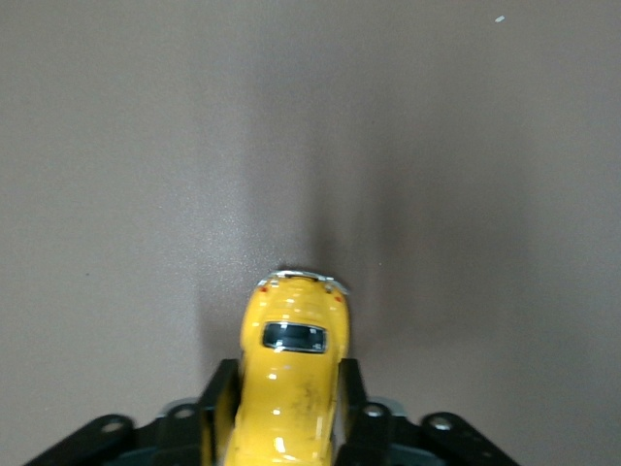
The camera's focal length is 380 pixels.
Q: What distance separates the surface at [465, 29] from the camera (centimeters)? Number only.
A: 16.5
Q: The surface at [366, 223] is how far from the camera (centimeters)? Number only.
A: 16.9
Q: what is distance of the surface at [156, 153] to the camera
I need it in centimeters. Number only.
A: 16.9
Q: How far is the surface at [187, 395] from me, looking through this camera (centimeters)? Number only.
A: 17.4
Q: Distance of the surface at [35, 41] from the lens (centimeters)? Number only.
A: 16.7
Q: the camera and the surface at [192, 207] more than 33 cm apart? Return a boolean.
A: false
